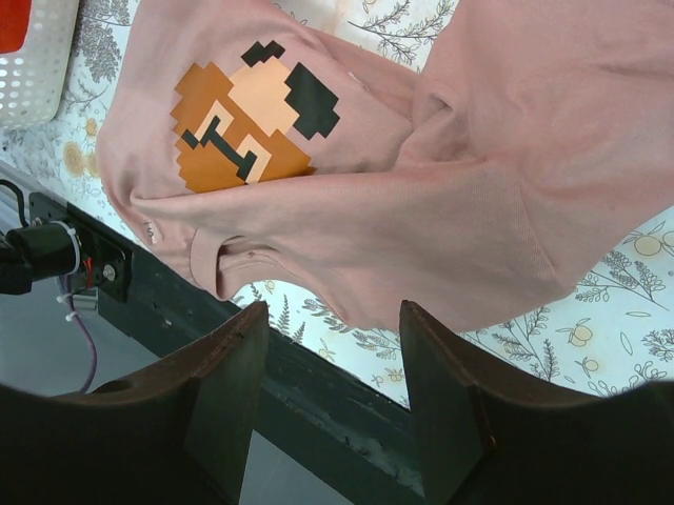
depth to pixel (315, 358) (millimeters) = 353
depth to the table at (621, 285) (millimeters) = 225
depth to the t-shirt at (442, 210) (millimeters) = 188
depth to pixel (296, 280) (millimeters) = 336
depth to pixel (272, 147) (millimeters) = 237
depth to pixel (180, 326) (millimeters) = 435
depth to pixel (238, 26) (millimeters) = 246
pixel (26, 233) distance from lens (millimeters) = 444
